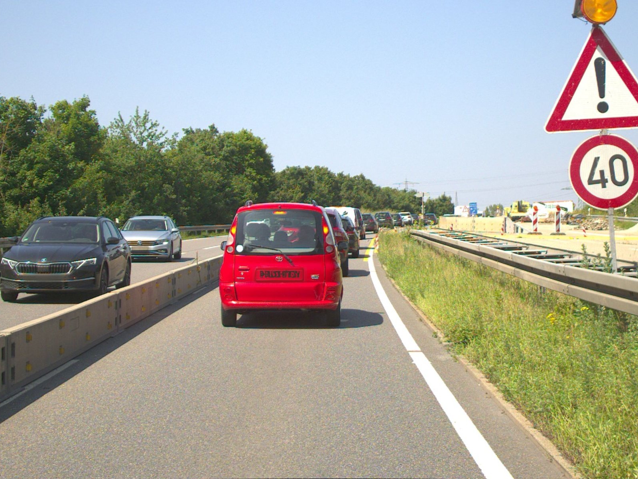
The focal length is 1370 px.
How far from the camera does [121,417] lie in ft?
33.6

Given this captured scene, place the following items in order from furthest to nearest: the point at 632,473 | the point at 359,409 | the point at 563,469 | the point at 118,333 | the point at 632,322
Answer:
the point at 118,333 → the point at 632,322 → the point at 359,409 → the point at 563,469 → the point at 632,473

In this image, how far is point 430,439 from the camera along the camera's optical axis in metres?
9.41

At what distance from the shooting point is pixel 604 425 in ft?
26.9

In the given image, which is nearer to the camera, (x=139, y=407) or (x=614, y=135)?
(x=139, y=407)

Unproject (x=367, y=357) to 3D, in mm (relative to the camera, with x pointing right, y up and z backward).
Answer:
(533, -1275, -14903)

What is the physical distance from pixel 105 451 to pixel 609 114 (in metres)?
6.50

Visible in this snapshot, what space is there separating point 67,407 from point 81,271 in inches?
528

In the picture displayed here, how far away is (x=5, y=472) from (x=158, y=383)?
4.22 metres

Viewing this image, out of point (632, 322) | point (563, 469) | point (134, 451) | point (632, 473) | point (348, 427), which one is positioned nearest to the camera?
point (632, 473)

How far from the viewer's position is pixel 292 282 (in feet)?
58.1

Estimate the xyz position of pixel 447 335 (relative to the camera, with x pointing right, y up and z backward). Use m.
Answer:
(1.57, -1.17, -16.68)

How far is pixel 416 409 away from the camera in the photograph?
1068 cm

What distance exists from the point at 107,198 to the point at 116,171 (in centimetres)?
149

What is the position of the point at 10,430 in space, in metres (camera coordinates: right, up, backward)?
(-2.16, -1.33, -9.59)

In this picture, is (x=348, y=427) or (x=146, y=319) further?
(x=146, y=319)

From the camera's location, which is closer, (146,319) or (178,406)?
(178,406)

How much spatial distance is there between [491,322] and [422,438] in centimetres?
694

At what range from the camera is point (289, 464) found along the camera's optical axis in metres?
8.45

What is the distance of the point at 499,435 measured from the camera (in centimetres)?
941

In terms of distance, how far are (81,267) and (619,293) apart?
46.1 ft

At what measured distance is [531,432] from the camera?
9.50m

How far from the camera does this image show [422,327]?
18.4m
